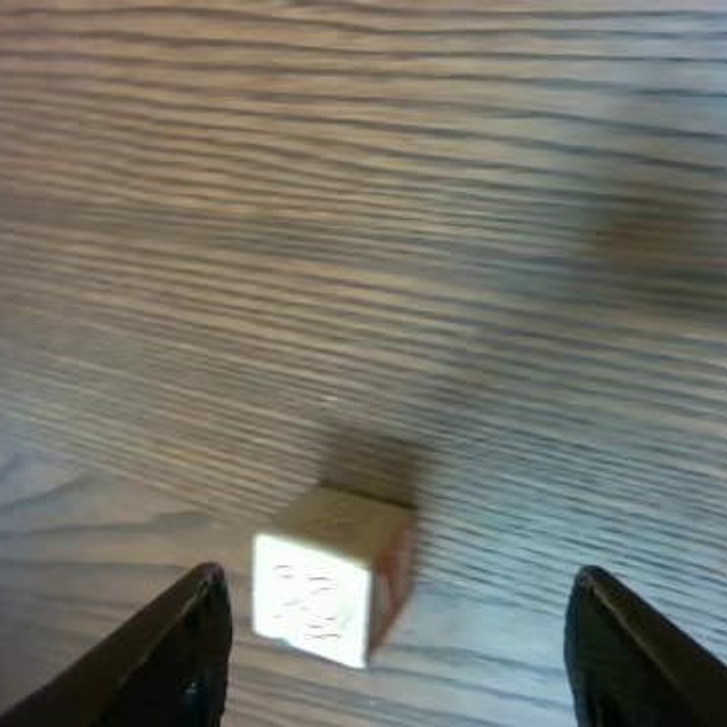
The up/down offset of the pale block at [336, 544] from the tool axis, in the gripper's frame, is 3 centimetres down.
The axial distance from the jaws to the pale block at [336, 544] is 5 centimetres.
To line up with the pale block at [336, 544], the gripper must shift left.
